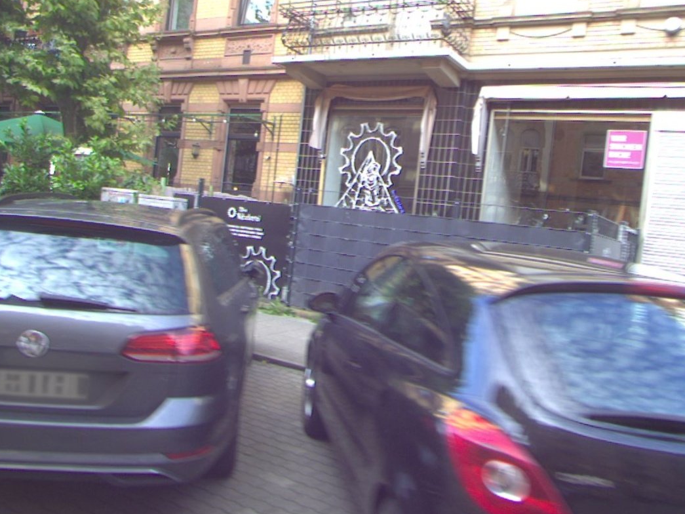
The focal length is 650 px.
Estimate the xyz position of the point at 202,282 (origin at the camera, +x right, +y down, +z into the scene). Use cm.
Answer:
(-69, 12, 321)

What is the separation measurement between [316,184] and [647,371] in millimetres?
11438

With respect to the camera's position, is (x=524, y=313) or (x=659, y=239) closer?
(x=524, y=313)

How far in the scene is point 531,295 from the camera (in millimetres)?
1937

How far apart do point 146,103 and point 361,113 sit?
464 cm

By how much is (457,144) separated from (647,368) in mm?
9873

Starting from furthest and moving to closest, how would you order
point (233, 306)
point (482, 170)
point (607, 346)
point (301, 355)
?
point (482, 170), point (301, 355), point (233, 306), point (607, 346)

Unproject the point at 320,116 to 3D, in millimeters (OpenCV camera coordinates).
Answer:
(-432, -2752, 13147)

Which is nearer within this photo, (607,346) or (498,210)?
(607,346)

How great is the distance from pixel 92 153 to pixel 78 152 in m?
0.88

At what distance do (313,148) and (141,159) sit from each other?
4.74 meters

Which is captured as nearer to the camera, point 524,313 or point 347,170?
point 524,313

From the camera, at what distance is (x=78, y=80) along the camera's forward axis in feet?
41.2

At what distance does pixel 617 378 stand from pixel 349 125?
11.9 m

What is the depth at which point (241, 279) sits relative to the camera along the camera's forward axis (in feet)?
15.6

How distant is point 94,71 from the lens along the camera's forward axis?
1279 centimetres

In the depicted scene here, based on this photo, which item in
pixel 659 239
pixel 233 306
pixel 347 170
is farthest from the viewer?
pixel 347 170

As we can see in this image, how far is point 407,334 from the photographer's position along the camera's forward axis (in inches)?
110

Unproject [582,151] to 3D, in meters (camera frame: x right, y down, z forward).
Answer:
(5.81, -2.45, 15.50)

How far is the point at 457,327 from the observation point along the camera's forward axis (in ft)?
7.29

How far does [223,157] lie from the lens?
1506 cm

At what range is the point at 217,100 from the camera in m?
15.1

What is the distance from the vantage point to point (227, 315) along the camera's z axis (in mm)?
3340
